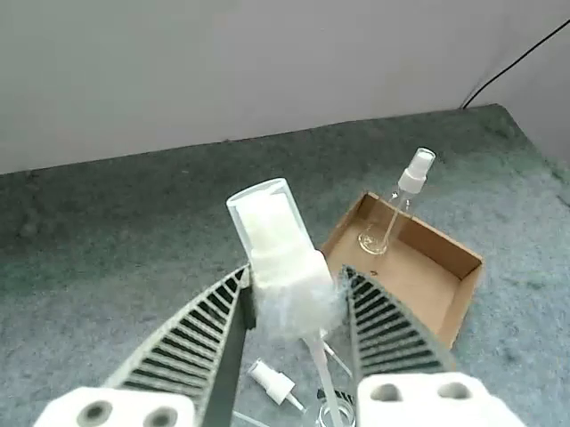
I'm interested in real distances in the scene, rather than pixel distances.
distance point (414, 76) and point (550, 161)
10.4 inches
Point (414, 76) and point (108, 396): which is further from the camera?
point (414, 76)
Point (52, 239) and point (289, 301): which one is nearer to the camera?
point (289, 301)
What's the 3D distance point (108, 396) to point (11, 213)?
17.4 inches
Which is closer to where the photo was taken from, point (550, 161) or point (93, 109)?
point (93, 109)
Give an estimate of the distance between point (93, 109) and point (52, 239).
5.7 inches
